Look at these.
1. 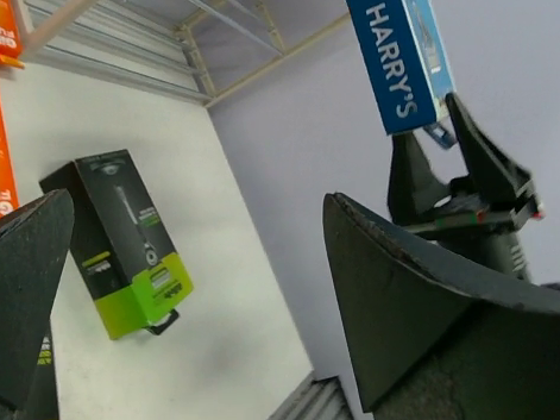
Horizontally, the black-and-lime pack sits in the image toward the left.
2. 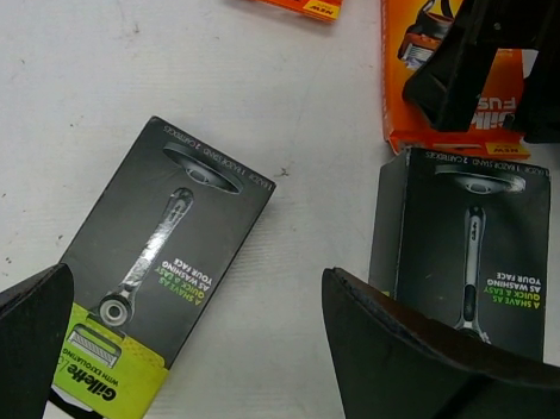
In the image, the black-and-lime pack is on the left.
